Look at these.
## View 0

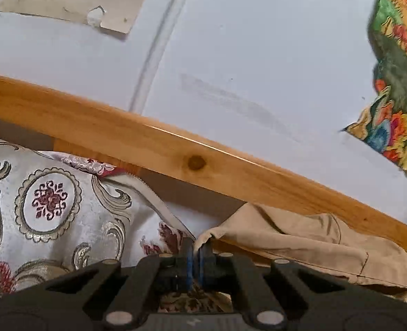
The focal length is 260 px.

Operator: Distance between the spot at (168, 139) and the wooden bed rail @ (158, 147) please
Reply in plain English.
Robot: 1.5 centimeters
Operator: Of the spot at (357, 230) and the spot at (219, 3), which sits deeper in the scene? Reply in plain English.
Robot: The farther one is the spot at (357, 230).
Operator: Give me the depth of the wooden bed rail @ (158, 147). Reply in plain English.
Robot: Around 28.4 centimeters.
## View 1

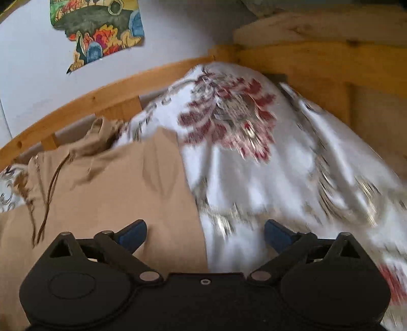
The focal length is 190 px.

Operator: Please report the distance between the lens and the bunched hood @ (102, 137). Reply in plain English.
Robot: 29.3 centimeters.
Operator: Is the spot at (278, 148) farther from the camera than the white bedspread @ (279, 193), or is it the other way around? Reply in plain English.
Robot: The spot at (278, 148) is further away.
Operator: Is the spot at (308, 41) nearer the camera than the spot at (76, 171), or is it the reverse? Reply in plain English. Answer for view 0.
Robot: The spot at (76, 171) is the nearer one.
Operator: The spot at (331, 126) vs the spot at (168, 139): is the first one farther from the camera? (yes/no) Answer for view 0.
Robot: Yes
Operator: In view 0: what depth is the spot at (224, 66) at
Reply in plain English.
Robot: Maybe 32.4 centimeters.
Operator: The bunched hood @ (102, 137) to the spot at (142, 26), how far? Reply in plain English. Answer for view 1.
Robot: Estimated: 34.0 centimeters.
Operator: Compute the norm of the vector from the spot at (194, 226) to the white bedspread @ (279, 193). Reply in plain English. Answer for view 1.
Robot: Best guess: 9.1 centimeters.
